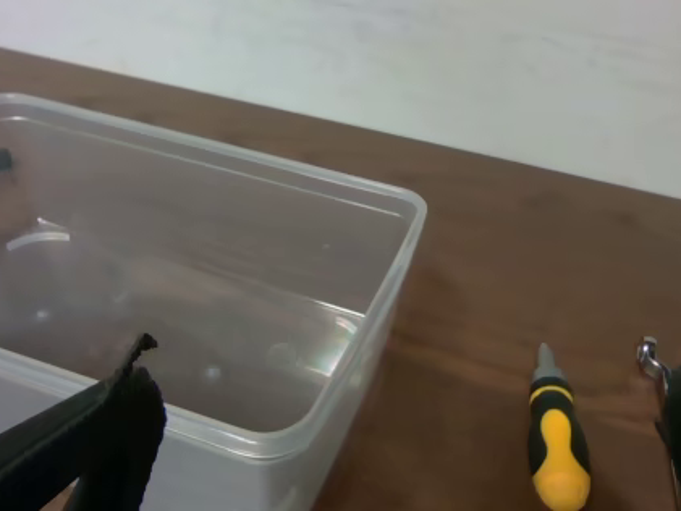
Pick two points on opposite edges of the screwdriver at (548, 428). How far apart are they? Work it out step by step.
True span ≈ 2.5 cm
Edge pixels: (529, 431), (577, 424)
Span in pixels = √((577 - 529)² + (431 - 424)²) = 49 px
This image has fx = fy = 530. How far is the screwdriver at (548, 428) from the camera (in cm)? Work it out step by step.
Distance from the camera = focal length · true span / span in pixels = 530 · 2.5 / 49 = 27.0 cm
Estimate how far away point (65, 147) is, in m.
0.354
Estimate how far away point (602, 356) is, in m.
0.355
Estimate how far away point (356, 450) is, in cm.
27.2
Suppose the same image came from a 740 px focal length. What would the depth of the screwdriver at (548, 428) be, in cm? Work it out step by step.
Distance from the camera = focal length · true span / span in pixels = 740 · 2.5 / 49 = 37.8 cm
